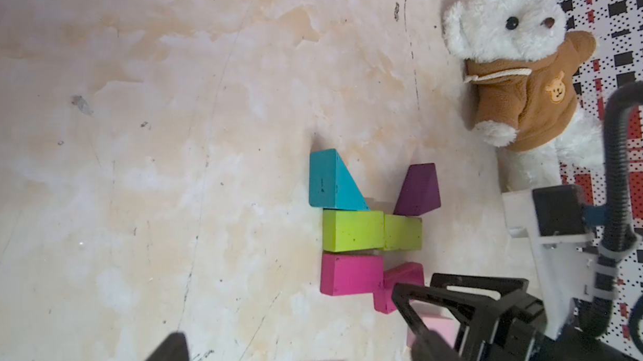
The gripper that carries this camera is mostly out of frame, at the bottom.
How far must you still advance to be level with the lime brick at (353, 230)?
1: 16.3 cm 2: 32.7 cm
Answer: 1
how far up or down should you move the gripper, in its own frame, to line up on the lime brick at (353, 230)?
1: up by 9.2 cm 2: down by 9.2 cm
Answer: 2
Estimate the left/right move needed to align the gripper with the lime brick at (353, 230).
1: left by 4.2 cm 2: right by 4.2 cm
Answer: 2
